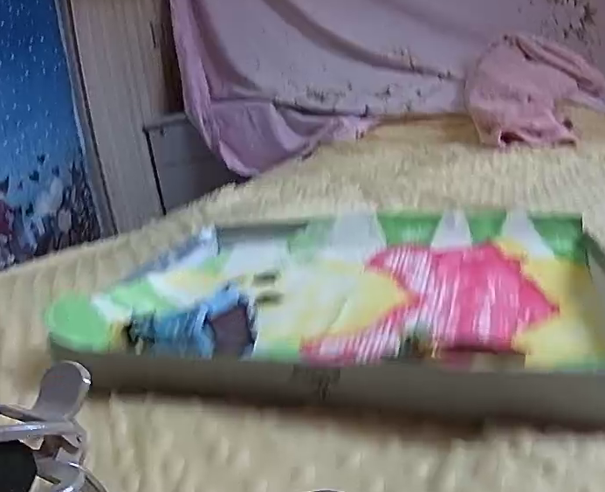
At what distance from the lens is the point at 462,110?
128.7cm

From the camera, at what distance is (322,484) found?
0.661 feet

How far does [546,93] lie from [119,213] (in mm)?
1175

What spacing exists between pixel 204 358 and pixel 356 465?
9.4cm

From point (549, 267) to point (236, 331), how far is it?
0.832ft

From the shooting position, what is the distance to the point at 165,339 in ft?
0.975

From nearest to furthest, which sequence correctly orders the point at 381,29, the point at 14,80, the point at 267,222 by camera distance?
the point at 267,222 → the point at 14,80 → the point at 381,29

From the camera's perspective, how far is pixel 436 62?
4.608 ft

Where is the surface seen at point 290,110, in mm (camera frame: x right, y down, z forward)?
(-34, -370, 1427)

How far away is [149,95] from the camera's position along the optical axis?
161.3 cm

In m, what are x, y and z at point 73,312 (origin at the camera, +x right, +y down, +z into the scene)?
(-0.155, 0.038, 0.340)

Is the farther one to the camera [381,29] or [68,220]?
[381,29]

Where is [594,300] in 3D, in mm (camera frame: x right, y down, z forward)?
(207, 29, 343)

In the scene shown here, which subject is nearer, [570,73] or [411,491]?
[411,491]

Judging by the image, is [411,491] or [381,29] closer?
[411,491]

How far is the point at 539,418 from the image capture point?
0.711 ft

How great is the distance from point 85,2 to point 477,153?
114.4cm

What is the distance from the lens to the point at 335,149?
120.3 centimetres

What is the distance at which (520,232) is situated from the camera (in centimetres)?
43.0

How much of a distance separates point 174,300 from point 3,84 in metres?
0.942

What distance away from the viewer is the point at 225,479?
20.6 cm

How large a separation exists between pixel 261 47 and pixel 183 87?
0.255 meters

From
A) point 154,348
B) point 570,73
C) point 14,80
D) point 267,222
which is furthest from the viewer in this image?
point 570,73
